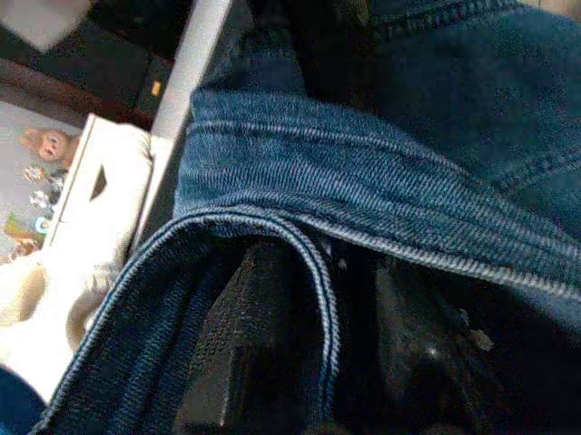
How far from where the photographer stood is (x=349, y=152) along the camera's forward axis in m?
0.082

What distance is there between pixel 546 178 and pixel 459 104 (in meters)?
0.037

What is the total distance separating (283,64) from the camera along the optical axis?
108 millimetres

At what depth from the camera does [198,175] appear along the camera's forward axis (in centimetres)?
9.7

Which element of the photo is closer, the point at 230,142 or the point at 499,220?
the point at 499,220

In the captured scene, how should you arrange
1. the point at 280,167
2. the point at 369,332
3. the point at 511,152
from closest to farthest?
the point at 369,332 → the point at 280,167 → the point at 511,152

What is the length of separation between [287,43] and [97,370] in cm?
9.7

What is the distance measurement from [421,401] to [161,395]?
0.192ft

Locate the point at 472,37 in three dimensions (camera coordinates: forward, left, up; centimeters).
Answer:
(12.3, -6.1, 6.2)

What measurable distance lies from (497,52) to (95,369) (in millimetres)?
150

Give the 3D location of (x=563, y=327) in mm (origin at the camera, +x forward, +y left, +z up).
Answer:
(72, -53, -21)

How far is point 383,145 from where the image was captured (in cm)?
7.9

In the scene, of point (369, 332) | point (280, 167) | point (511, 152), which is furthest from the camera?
point (511, 152)

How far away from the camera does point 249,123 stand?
0.312 feet

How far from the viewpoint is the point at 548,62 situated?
0.120 meters

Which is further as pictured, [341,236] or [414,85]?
[414,85]

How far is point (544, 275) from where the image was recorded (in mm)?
63

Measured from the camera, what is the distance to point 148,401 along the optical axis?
0.273ft

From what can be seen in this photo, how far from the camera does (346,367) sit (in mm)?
66

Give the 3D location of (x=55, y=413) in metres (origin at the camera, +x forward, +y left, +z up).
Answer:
(0.072, 0.047, -0.038)

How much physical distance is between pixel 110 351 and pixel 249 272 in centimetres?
4.0
